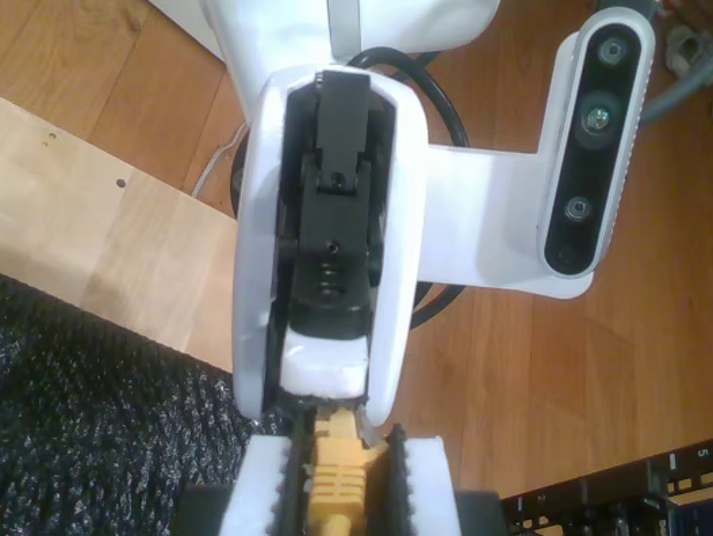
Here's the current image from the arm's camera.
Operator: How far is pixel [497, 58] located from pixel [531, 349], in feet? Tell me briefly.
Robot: Looks like 3.6 ft.
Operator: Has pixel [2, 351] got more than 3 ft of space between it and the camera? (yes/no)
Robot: No.
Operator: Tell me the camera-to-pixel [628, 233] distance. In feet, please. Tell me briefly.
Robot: 9.8 ft from the camera.
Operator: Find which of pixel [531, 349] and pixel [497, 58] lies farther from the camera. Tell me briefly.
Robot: Pixel [497, 58] is farther.
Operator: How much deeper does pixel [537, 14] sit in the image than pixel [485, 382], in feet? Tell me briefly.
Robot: Pixel [537, 14] sits 3.3 ft further back.
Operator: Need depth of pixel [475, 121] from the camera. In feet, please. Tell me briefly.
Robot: Depth: 8.8 ft.
